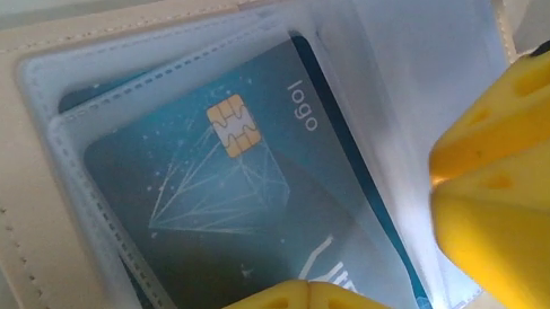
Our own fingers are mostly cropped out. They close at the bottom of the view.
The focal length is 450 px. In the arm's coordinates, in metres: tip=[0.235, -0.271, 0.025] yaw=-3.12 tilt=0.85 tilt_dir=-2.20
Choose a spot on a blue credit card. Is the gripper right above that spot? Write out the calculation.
Blue credit card: pixel (232, 197)
Spot straight below the gripper: (293, 301)
Error right in the image ≈ -0.016 m
Error up in the image ≈ 0.022 m
Image right, in the arm's axes = (cos(yaw), sin(yaw)) = (cos(-3.12), sin(-3.12)) = (-1.000, -0.022)
Image up, in the arm's axes = (-sin(yaw), cos(yaw)) = (0.022, -1.000)
Move = error right × image right + error up × image up = -0.016 × (-1.000, -0.022) + 0.022 × (0.022, -1.000) = (0.016, -0.022) m
New position = tip + move = (0.235, -0.271) + (0.016, -0.022) = (0.251, -0.293) m
Distance to move = √(0.016² + (-0.022)²) = 0.027 m
Lined up (within 0.02 m)? 0.027 ≥ 0.02, so no
